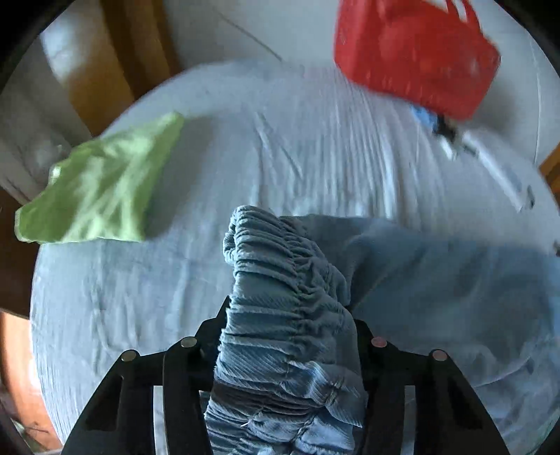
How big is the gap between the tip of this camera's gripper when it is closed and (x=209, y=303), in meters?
0.076

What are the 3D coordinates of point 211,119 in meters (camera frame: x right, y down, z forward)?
(-0.108, -0.188, 0.271)

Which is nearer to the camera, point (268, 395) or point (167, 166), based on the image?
point (268, 395)

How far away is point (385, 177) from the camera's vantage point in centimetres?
21.7

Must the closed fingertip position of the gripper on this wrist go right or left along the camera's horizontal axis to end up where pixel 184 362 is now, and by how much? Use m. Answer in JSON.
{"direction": "left", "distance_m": 0.035}

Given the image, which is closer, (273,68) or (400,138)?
(400,138)

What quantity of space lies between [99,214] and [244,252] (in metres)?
0.234

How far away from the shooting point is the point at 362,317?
0.518ft

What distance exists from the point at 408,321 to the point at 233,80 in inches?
18.39

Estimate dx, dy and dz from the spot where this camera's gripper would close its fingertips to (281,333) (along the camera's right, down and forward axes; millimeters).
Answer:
(-1, -3, -57)

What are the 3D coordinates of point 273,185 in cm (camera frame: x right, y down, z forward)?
(-1.1, -6.0, 21.3)

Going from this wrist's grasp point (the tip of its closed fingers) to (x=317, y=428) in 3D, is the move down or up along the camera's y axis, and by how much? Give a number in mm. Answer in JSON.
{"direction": "down", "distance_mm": 39}

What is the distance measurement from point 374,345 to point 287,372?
37 mm

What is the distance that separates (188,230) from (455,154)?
407mm

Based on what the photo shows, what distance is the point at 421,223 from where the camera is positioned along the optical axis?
19.6 centimetres

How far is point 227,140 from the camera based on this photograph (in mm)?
247

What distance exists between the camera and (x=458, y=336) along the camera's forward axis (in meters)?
0.141

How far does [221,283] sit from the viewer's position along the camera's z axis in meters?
0.177

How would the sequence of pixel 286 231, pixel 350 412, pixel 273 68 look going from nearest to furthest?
1. pixel 350 412
2. pixel 286 231
3. pixel 273 68

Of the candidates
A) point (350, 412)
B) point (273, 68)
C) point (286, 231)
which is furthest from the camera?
point (273, 68)

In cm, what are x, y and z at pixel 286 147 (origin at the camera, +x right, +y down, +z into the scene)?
(0.2, -11.4, 23.5)

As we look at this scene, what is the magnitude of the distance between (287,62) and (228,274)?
46.0 cm

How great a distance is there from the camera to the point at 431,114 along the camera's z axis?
0.943 ft

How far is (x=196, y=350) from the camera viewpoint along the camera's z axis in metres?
0.071

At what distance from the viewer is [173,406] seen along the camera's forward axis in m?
0.043

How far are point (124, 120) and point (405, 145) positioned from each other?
53.2 centimetres

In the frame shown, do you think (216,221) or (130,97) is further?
(130,97)
